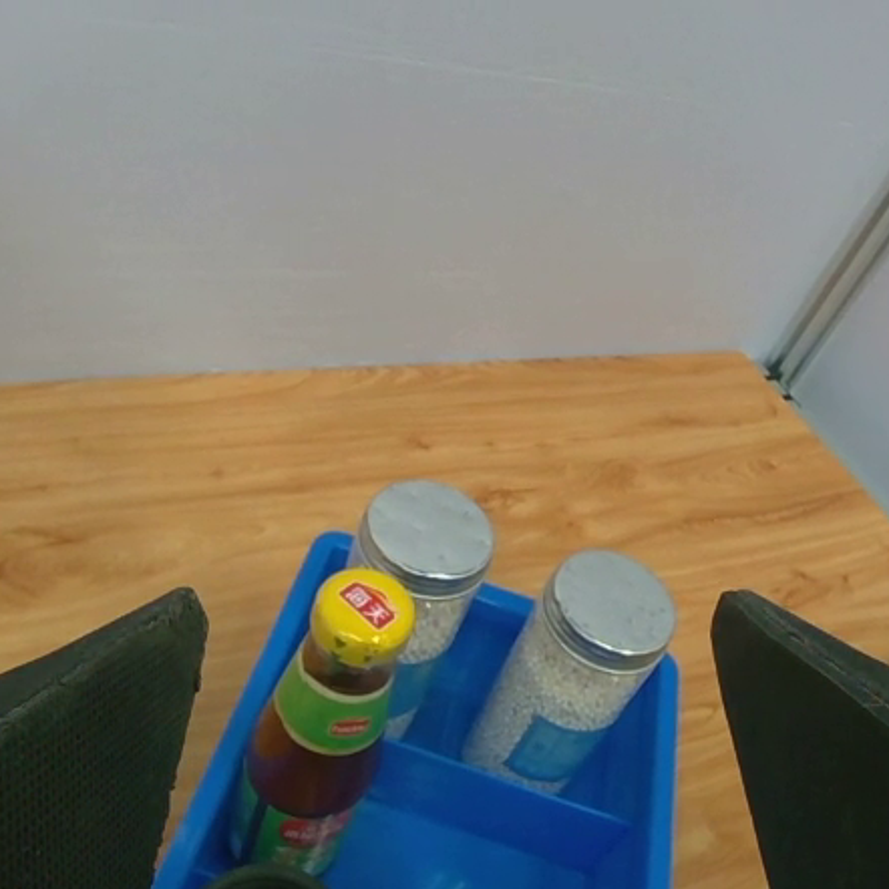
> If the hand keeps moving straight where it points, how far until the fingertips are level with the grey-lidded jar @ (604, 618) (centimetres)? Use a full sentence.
In the pointing direction, the distance still to close between the jaws and the grey-lidded jar @ (604, 618) is 11.2 centimetres.
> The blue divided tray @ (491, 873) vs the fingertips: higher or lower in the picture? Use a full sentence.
In the picture, the blue divided tray @ (491, 873) appears lower than the fingertips.
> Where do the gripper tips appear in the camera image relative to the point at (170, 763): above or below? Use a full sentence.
The gripper tips appear above the point at (170, 763) in the camera image.
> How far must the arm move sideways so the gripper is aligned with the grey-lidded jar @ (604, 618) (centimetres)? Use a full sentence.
Taken left-right from the claw, the grey-lidded jar @ (604, 618) is located 5.5 centimetres right.
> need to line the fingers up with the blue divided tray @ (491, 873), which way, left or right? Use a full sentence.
From the hand's current position, the blue divided tray @ (491, 873) is to the right.
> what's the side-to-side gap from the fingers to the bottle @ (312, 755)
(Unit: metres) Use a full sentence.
The lateral move that lines the hand up with the bottle @ (312, 755) is 0.056 metres left.
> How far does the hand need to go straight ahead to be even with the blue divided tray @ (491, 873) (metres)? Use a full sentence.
The forward distance from the fingertips along the gripper's pointing direction to the blue divided tray @ (491, 873) is 0.049 metres.
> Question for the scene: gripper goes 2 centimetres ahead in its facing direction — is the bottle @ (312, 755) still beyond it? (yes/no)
yes
